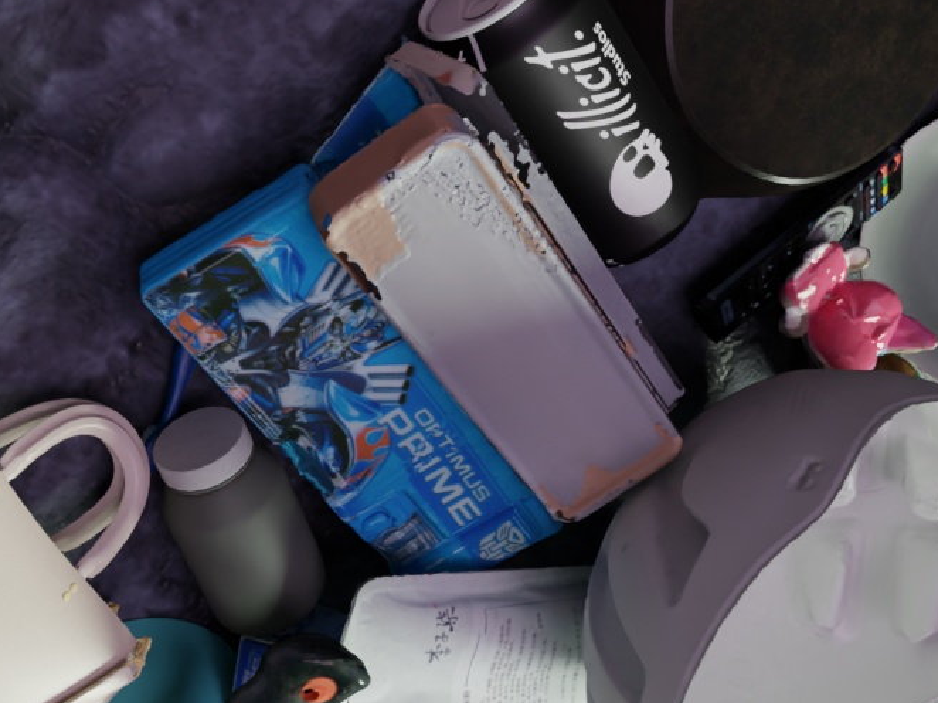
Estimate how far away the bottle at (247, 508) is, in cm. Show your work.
Opposite edges: (189, 412), (285, 633)
True size ~ 11.3 cm
Size in the image = sqrt((285 - 189)**2 + (633 - 412)**2) = 241 px
Focal length ~ 1300 px
Depth = focal length * true size / size in the image = 1300 * 11.3 / 241 = 61.0 cm
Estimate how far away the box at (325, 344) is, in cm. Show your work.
Opposite edges: (223, 211), (475, 569)
True size ~ 20.8 cm
Size in the image = sqrt((475 - 223)**2 + (569 - 211)**2) = 438 px
Depth = focal length * true size / size in the image = 1300 * 20.8 / 438 = 61.7 cm
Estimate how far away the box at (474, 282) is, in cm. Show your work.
Opposite edges: (390, 55), (664, 466)
True size ~ 21.9 cm
Size in the image = sqrt((664 - 390)**2 + (466 - 55)**2) = 494 px
Depth = focal length * true size / size in the image = 1300 * 21.9 / 494 = 57.6 cm
